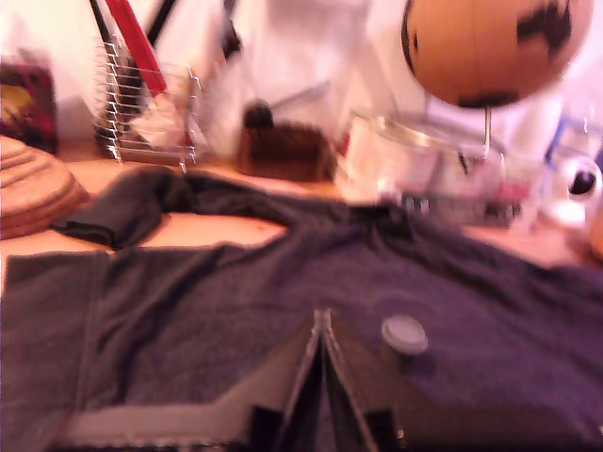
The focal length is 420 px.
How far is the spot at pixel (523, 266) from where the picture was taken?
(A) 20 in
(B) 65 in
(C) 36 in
A
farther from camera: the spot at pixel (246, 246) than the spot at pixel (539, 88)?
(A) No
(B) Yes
A
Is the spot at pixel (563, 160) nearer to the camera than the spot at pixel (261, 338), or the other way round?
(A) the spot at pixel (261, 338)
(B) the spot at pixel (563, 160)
A
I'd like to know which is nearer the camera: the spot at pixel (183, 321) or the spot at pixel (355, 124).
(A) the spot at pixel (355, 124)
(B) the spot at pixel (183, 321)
B
